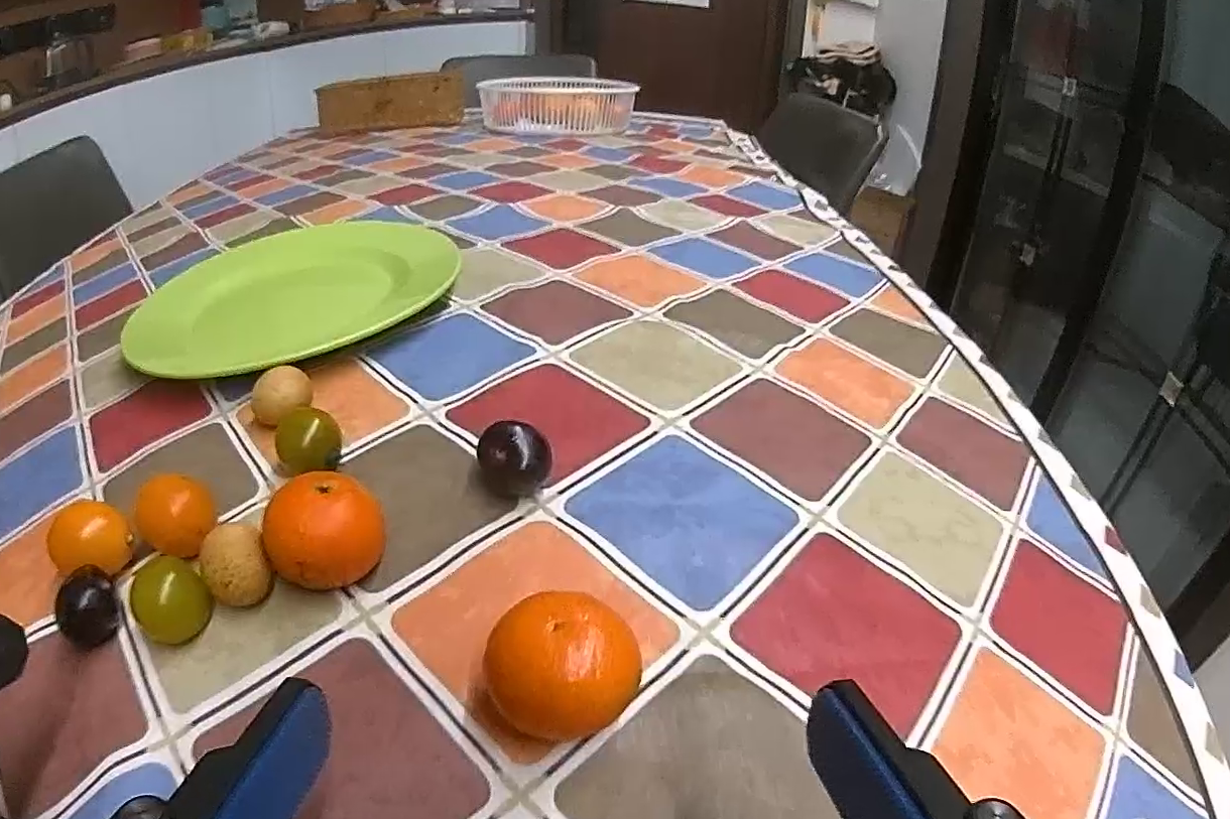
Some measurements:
Prompt: In standard pixel coordinates, does the tan fruit seen at (x=237, y=574) have a smaller x-coordinate than the larger orange seen at (x=562, y=661)?
Response: Yes

Prompt: Listing them right to left as the camera sees them, which should I name first, the larger orange seen at (x=562, y=661) or the tan fruit seen at (x=237, y=574)?
Response: The larger orange

